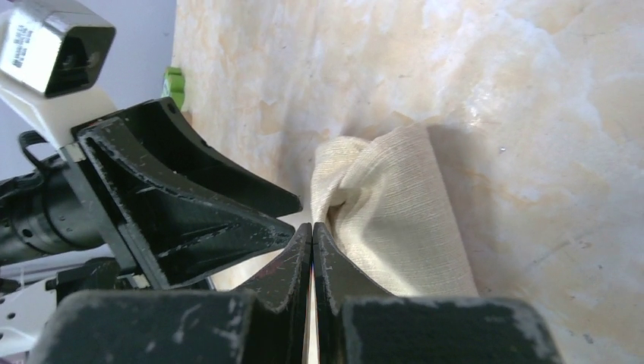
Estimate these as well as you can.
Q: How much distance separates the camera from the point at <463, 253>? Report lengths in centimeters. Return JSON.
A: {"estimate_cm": 14}
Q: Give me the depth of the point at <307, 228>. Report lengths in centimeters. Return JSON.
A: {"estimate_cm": 13}
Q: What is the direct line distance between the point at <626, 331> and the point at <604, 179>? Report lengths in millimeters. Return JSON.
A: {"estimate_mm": 48}
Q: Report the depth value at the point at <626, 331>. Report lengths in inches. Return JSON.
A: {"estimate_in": 4}
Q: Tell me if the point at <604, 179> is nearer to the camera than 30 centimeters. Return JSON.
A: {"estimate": true}
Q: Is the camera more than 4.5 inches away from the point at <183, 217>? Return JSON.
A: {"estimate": true}
